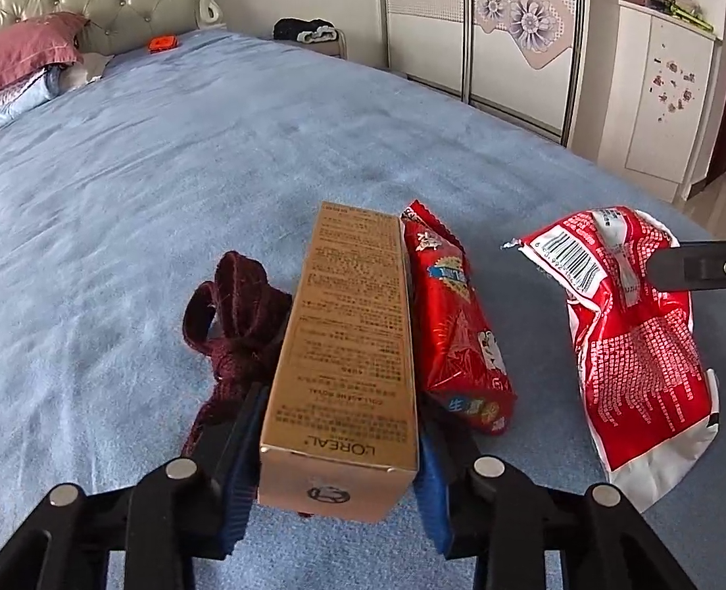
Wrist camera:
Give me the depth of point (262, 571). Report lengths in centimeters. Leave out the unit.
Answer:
10.2
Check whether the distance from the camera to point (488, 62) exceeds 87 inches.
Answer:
no
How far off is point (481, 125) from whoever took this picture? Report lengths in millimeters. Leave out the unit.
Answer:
378
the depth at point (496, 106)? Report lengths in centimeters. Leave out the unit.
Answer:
153.6
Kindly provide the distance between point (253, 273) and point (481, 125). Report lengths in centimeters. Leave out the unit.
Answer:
32.2
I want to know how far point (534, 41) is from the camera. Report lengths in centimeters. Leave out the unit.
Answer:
120.6
